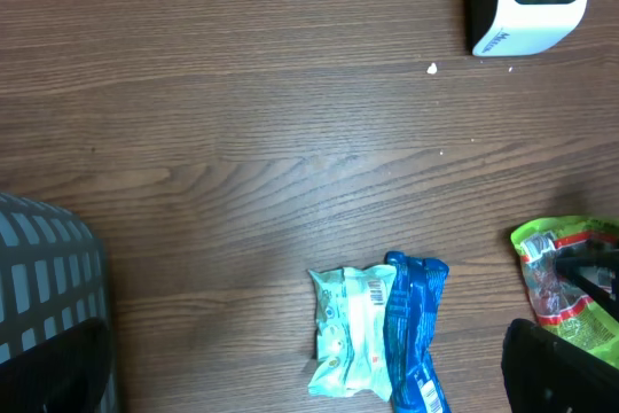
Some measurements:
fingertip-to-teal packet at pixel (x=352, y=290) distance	26.6 centimetres
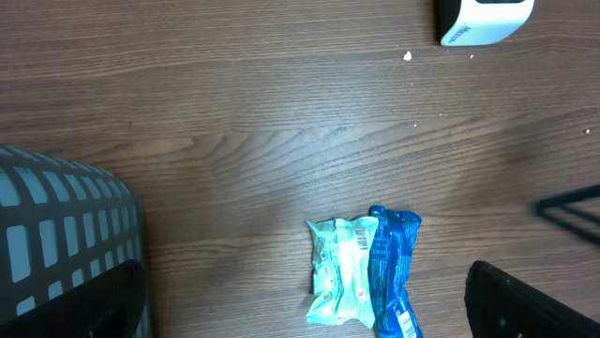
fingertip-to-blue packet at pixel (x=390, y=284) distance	29.0 centimetres
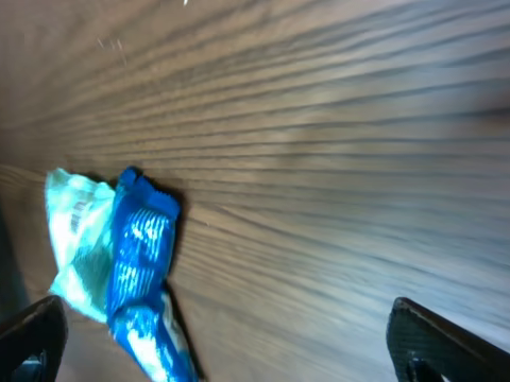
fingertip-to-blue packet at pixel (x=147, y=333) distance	18.1 centimetres
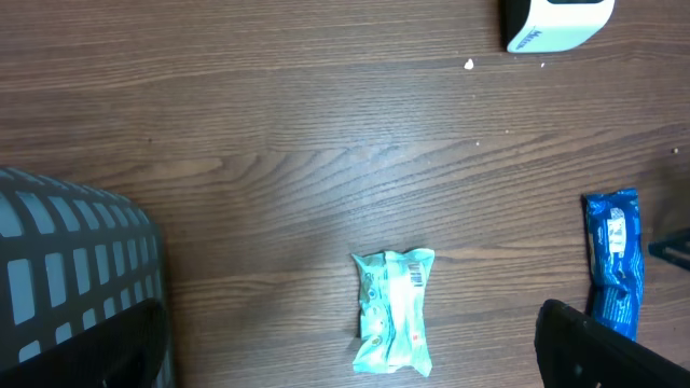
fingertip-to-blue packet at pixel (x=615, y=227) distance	41.1 centimetres
